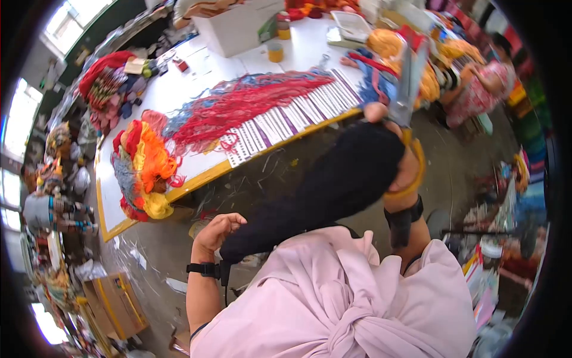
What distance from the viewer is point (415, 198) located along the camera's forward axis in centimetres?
23.6

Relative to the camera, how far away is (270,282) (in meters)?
0.255

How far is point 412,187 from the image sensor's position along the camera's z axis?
0.640ft

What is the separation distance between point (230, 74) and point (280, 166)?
741 millimetres

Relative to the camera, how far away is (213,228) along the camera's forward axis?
371 mm

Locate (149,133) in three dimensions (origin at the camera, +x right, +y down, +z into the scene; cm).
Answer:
(-66.0, -24.0, 73.1)

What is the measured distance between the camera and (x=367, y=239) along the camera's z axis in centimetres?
44.8

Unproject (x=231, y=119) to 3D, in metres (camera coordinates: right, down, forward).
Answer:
(-0.211, -0.265, 0.747)

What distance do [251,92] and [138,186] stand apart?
0.672m

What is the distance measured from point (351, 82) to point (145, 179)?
106.7 cm

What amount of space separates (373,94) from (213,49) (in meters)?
0.962

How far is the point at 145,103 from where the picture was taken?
0.895 m

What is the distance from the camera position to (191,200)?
1392 mm

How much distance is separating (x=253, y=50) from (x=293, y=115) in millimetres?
530

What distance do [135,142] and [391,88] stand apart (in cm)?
129.3

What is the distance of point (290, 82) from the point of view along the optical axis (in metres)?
0.765

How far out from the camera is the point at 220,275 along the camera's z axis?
1.323 ft

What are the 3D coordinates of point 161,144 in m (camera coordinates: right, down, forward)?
(-0.598, -0.183, 0.774)
